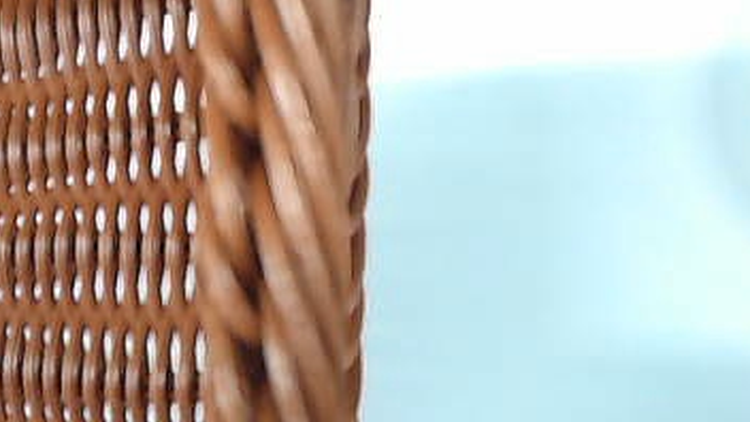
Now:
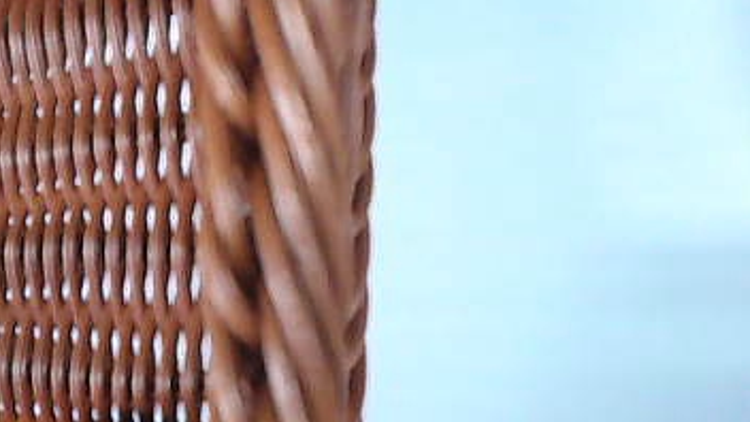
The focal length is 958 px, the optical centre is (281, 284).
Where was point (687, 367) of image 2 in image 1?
[644, 381]
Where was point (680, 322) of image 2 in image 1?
[643, 343]
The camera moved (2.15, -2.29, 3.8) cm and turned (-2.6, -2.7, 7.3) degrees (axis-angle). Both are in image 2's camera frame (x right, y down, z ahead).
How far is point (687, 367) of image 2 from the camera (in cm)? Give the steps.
Match in image 1: (644, 381)
Lens distortion: small
With the camera's turn undone = (644, 381) rotated by (2.6, 2.7, -7.3) degrees = (702, 288)
Shift in y = 288 - 367 = -79 px
Pixels from centre = 288 - 284 = 4 px
Depth = (focal length × move down - pixels from centre × move ahead) / shift = (958 × (-2.29) - 4 × 3.8) / (-79) = (-2193.82 - 15.2) / (-79) = -2209.02 / (-79) = 28.0 cm
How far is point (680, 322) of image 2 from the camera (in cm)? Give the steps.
Match in image 1: (643, 343)
Lens distortion: small
With the camera's turn undone = (643, 343) rotated by (2.6, 2.7, -7.3) degrees = (697, 250)
Shift in y = 250 - 322 = -72 px
Pixels from centre = 250 - 284 = -34 px
Depth = (focal length × move down - pixels from centre × move ahead) / shift = (958 × (-2.29) - (-34) × 3.8) / (-72) = (-2193.82 - (-129.2)) / (-72) = -2064.62 / (-72) = 28.7 cm
